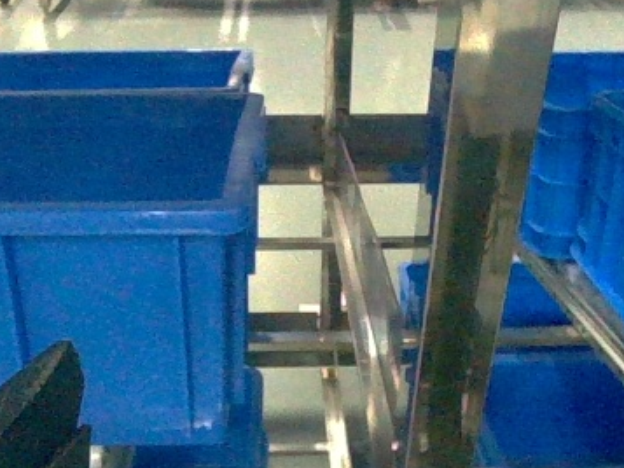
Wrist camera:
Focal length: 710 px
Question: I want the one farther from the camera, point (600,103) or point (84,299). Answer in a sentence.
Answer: Point (600,103) sits farther back.

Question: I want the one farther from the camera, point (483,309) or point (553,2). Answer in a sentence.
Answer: Point (483,309) sits farther back.

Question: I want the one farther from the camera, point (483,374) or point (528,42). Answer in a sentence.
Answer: Point (483,374) sits farther back.

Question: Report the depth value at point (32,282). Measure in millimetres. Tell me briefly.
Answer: About 414 millimeters.

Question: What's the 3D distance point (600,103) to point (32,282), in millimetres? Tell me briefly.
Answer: Approximately 474 millimeters.

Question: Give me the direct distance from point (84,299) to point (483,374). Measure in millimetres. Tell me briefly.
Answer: Estimated: 230 millimeters.

